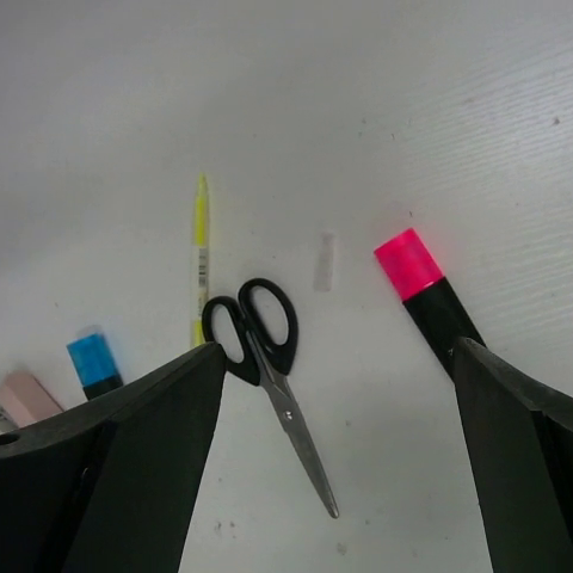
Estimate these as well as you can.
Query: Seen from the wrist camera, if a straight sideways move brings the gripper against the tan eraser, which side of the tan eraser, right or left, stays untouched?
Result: left
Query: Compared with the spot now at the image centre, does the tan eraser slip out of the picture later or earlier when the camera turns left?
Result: later
